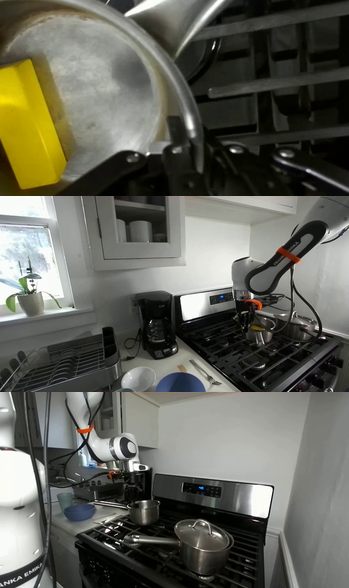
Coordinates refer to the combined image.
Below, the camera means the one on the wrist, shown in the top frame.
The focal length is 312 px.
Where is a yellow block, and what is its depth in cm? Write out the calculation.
Location: (22, 124)
Endpoints: (2, 67), (44, 185)
Size in the image = sqrt((44 - 2)^2 + (185 - 67)^2) = 125 px
Real size: about 8.2 cm
Distance = focal length * real size / size in the image = 312 * 8.2 / 125 = 20.5 cm
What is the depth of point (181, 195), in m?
0.092
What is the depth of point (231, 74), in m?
0.297
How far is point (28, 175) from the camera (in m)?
0.208
